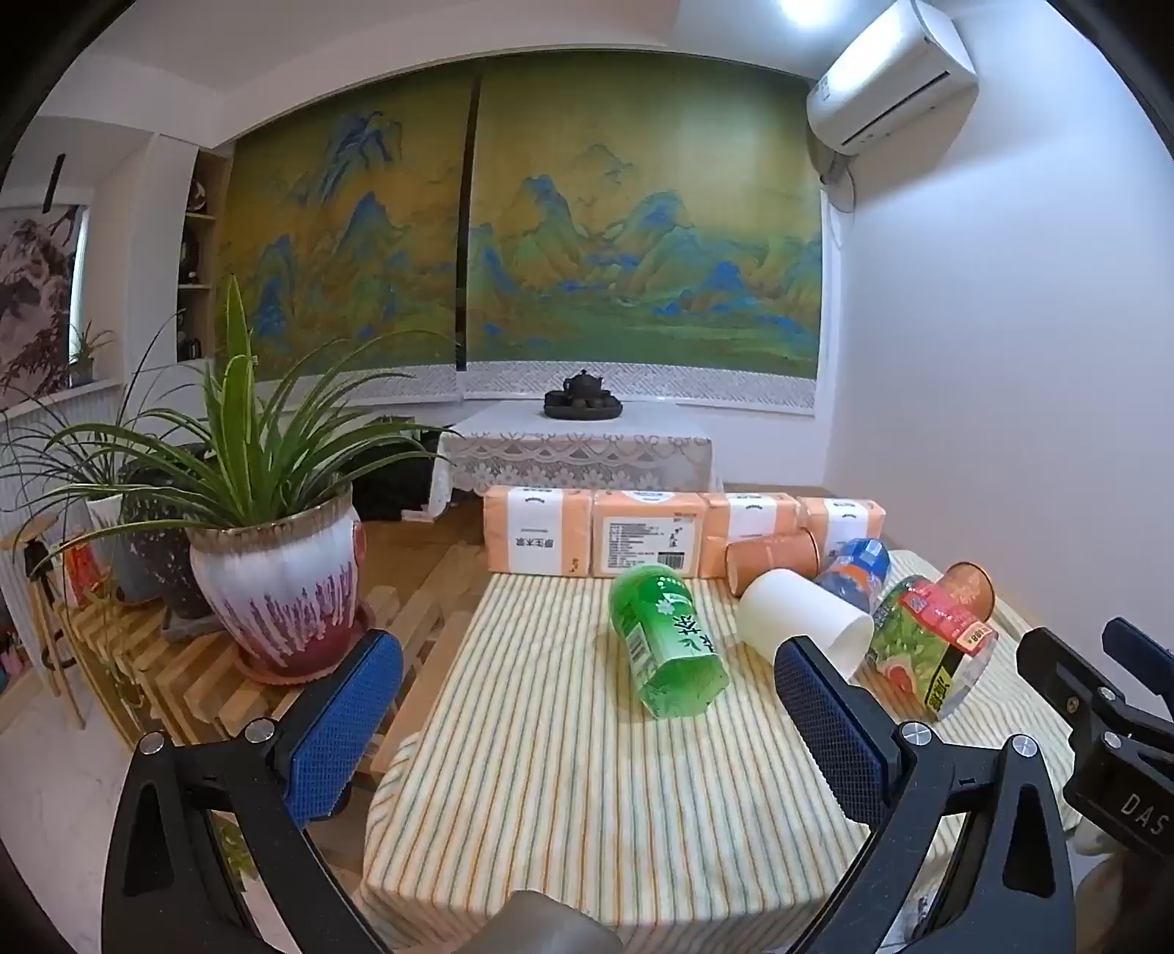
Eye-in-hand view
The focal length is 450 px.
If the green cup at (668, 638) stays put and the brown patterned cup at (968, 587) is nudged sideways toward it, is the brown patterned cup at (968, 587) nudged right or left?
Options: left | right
left
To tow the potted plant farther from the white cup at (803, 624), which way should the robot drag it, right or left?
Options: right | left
left
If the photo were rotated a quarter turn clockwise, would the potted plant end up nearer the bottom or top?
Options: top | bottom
top
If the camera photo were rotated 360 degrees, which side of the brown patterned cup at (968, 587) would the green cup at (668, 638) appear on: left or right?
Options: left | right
left
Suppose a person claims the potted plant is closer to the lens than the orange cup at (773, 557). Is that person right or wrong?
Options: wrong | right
right
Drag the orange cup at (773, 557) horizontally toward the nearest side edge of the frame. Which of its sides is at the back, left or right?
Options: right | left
left
